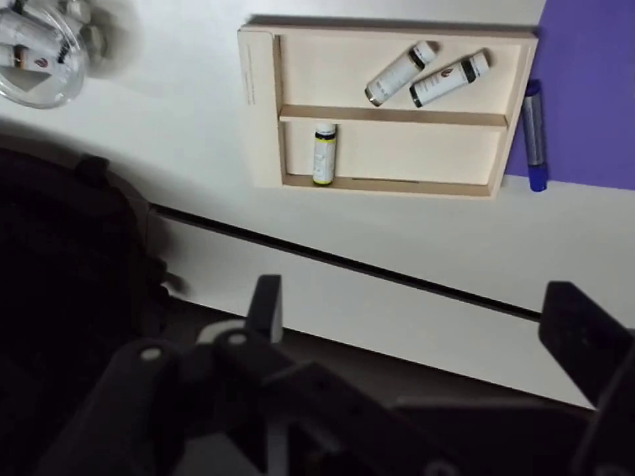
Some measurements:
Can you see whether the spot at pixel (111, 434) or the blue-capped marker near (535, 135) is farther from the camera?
the blue-capped marker near (535, 135)
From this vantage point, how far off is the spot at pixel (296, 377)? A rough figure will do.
9 centimeters
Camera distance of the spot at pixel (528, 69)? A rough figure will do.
47 centimeters
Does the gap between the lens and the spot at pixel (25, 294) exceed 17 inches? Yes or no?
yes
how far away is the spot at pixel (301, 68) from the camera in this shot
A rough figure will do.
52 centimeters
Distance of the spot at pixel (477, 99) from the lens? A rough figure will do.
51 centimeters
